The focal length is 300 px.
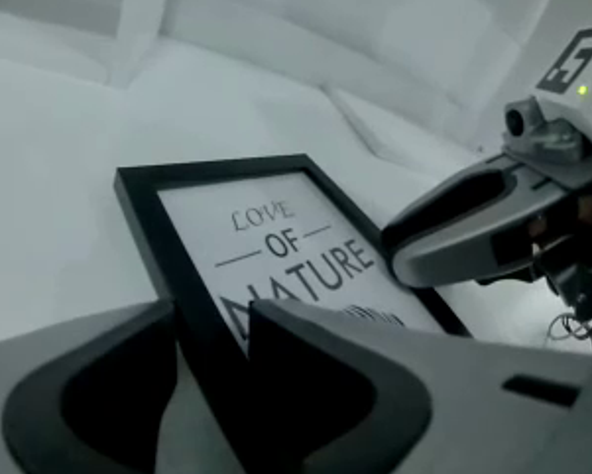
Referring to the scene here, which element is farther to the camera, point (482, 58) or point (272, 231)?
point (482, 58)

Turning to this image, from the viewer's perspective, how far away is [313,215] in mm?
173

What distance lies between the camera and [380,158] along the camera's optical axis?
0.353 metres

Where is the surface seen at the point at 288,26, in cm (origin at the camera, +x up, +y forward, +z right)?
(31.4, 38.3, 0.3)

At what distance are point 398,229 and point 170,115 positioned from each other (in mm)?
189

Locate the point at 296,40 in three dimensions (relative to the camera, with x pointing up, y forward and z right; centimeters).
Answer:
(30.0, 40.1, 1.3)

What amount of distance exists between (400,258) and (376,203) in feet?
0.364

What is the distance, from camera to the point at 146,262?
0.118 m

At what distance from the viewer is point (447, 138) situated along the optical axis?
24.91 inches

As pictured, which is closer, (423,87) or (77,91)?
(77,91)

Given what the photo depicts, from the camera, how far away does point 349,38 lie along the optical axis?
1.451 feet

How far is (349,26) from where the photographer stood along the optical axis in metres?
0.428

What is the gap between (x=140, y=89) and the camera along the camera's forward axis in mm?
208

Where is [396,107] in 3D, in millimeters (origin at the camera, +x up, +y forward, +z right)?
(238, 543, 202)

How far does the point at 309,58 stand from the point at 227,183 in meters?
0.382

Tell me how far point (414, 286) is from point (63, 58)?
0.992 feet

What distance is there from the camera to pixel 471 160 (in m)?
0.591

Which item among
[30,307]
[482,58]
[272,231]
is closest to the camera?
[30,307]

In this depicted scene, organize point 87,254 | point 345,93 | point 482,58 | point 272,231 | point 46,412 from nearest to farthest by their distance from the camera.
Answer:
point 46,412 → point 87,254 → point 272,231 → point 345,93 → point 482,58

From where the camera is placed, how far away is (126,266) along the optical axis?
4.54 inches
